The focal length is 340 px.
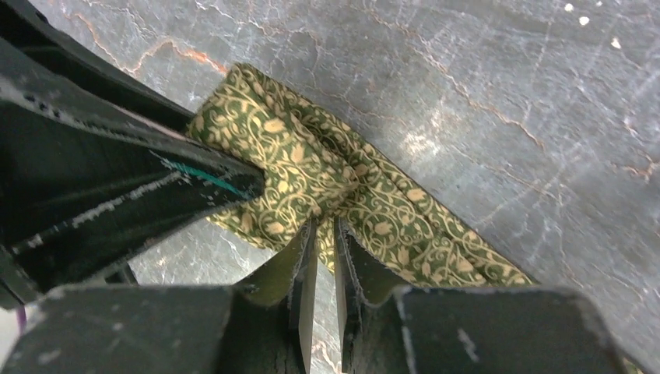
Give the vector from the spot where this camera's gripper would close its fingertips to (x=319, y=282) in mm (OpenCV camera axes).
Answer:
(-3, 33, 28)

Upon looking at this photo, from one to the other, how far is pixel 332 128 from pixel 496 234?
84 mm

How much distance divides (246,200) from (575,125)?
129mm

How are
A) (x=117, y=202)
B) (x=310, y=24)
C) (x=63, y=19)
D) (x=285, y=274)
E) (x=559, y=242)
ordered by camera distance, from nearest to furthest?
(x=285, y=274) → (x=117, y=202) → (x=559, y=242) → (x=310, y=24) → (x=63, y=19)

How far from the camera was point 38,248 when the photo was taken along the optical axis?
0.095 meters

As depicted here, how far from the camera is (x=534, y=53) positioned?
0.423 feet

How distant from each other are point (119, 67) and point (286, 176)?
20.2 centimetres

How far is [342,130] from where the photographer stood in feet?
0.518

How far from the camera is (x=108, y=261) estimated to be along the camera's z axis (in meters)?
0.112

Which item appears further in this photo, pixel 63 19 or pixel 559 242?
pixel 63 19

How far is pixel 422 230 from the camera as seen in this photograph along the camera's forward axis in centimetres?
14.2

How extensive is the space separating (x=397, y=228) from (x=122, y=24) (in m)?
0.251

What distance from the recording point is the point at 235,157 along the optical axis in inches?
5.04

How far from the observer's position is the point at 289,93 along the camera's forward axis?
14.4 centimetres

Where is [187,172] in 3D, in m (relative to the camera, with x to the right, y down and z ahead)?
(-0.049, -0.005, 0.116)

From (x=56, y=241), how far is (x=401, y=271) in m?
0.122

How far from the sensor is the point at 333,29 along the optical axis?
0.551 ft

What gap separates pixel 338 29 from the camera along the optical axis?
167mm

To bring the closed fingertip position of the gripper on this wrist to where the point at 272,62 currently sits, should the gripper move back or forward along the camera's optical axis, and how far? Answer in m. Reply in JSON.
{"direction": "forward", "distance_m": 0.036}

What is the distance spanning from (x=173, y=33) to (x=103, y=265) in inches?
6.79

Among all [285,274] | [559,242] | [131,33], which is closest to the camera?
[285,274]

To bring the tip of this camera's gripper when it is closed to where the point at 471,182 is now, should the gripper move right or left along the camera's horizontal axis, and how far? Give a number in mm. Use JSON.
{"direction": "right", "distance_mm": 62}

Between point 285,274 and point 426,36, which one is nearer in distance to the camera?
point 285,274

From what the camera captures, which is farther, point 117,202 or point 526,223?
point 526,223

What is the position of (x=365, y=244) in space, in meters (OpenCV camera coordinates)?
(0.017, 0.025, 0.152)

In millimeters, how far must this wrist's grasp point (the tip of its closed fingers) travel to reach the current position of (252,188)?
36

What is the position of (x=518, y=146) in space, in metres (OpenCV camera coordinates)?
(0.075, -0.017, 0.133)
